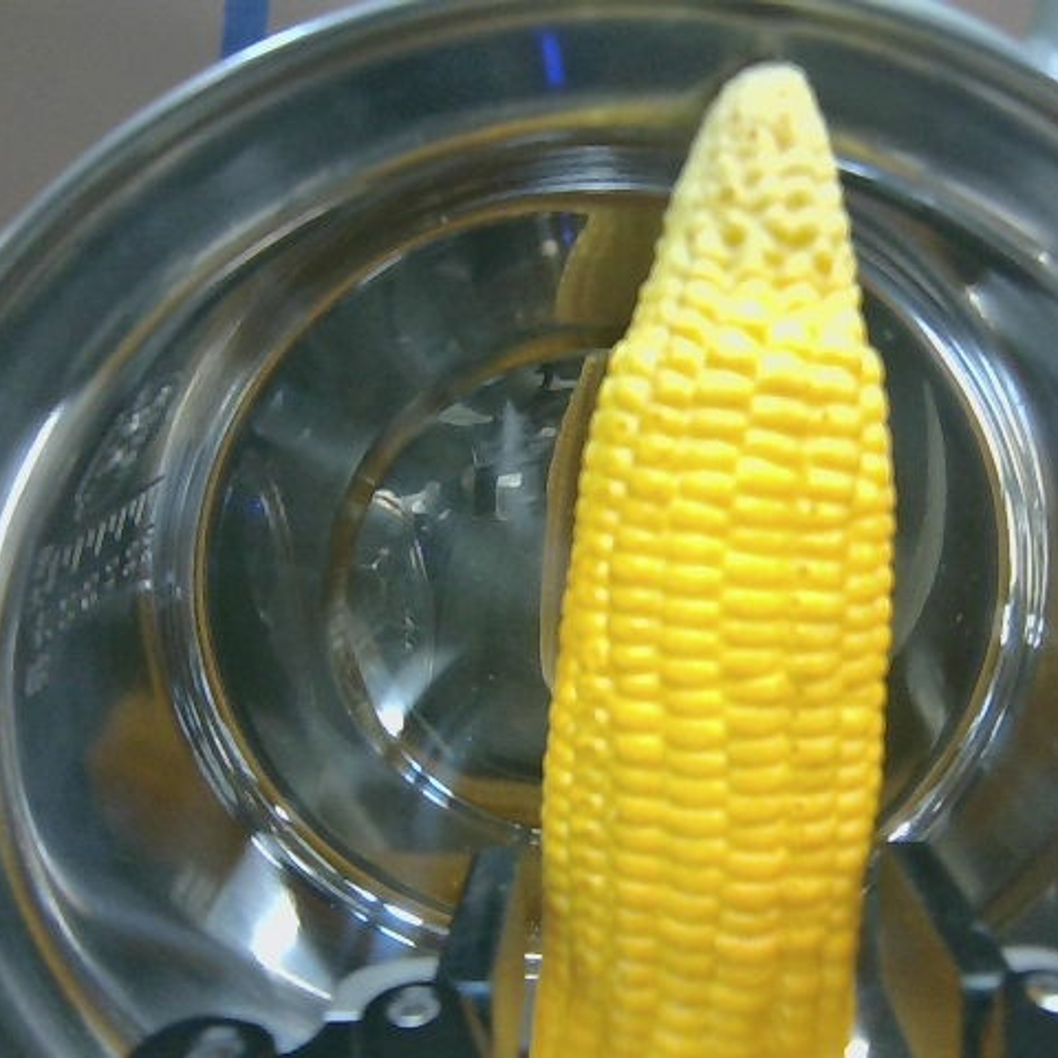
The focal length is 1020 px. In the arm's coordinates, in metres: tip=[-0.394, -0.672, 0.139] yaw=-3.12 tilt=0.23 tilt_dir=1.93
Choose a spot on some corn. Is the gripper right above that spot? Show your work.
Corn: pixel (713, 761)
Going straight down, the gripper lands at: (697, 898)
Error right in the picture ≈ -0.001 m
Error up in the picture ≈ 0.037 m
Picture right, in the arm's axes = (cos(yaw), sin(yaw)) = (cos(-3.12), sin(-3.12)) = (-1.000, -0.022)
Picture up, in the arm's axes = (-sin(yaw), cos(yaw)) = (0.022, -1.000)
Move = error right * picture right + error up * picture up = -0.001 * (-1.000, -0.022) + 0.037 * (0.022, -1.000) = (0.002, -0.037) m
Target = tip + move = (-0.394, -0.672) + (0.002, -0.037) = (-0.392, -0.709) m
Length of the move = sqrt(0.002^2 + (-0.037)^2) = 0.037 m
Lined up (within 0.02 m)? 0.037 >= 0.02, so no
